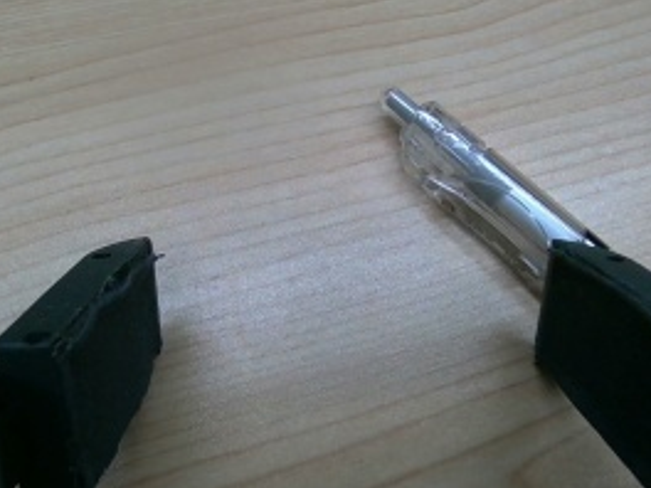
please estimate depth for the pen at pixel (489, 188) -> Estimated at 0.113 metres.
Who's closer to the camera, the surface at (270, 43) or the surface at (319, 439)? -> The surface at (319, 439) is the nearer one.
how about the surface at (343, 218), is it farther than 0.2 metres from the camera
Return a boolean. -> false
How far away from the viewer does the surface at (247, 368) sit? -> I'd say 0.102 metres.
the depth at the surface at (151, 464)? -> Around 0.092 metres.
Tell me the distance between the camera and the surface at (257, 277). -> Roughly 0.111 metres from the viewpoint.
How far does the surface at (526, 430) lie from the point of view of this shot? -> Close to 0.099 metres.
